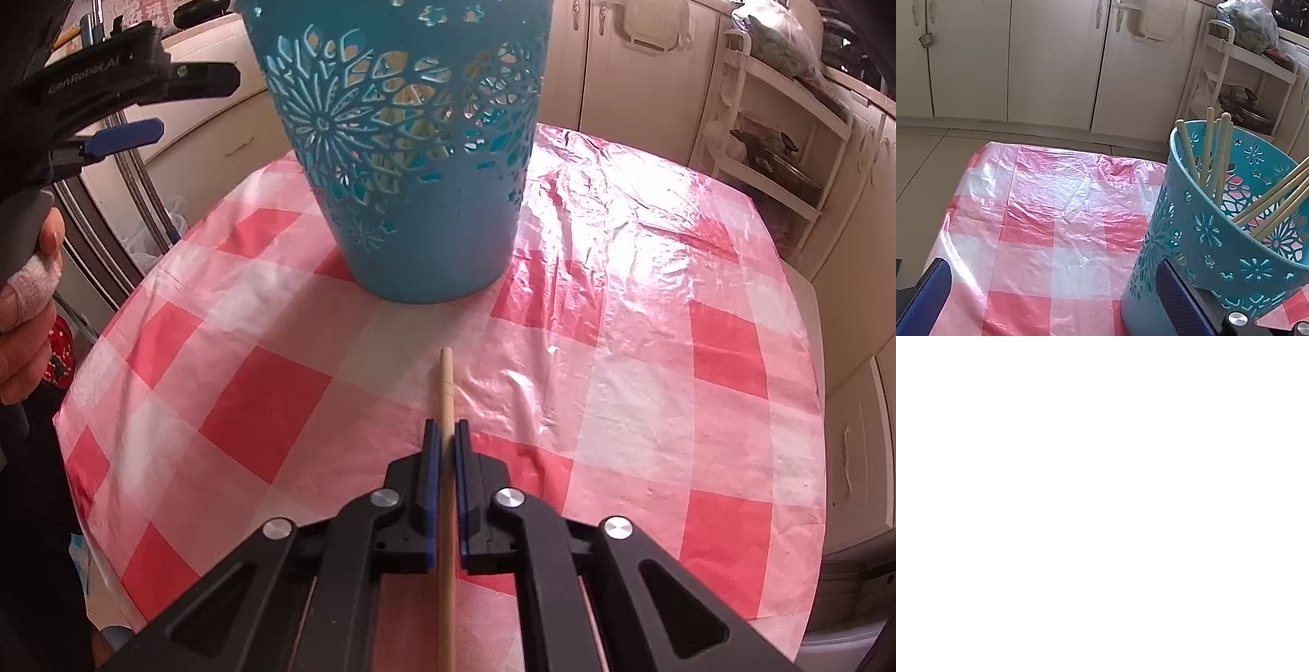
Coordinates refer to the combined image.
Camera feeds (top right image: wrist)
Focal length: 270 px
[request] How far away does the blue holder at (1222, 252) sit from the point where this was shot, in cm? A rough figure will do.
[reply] 11 centimeters
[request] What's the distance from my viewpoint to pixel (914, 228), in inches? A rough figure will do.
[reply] 27 inches
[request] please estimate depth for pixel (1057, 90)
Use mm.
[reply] 1086 millimeters
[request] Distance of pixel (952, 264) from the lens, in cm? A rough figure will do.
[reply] 21 centimeters
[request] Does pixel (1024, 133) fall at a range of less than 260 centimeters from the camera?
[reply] yes
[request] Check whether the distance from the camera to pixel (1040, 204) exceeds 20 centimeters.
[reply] yes
